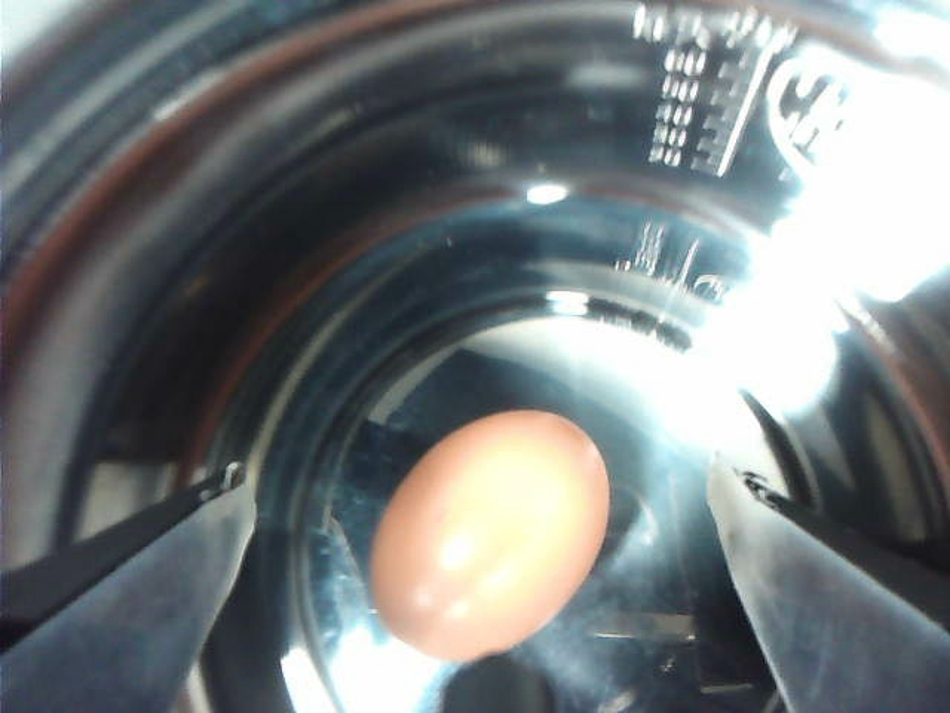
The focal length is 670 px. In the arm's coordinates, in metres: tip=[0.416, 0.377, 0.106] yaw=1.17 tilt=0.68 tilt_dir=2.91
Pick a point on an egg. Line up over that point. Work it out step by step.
Egg: pixel (490, 535)
Spot straight below the gripper: (486, 483)
Error right in the picture ≈ 0.001 m
Error up in the picture ≈ -0.010 m
Picture right, in the arm's axes = (cos(yaw), sin(yaw)) = (cos(1.17), sin(1.17)) = (0.390, 0.921)
Picture up, in the arm's axes = (-sin(yaw), cos(yaw)) = (-0.921, 0.390)
Move = error right · picture right + error up · picture up = 0.001 · (0.390, 0.921) + (-0.010) · (-0.921, 0.390) = (0.010, -0.003) m
Target = tip + move = (0.416, 0.377) + (0.010, -0.003) = (0.426, 0.374) m
Length of the move = √(0.010² + (-0.003)²) = 0.010 m
Already lined up (within 0.02 m)? 0.010 < 0.02, so yes
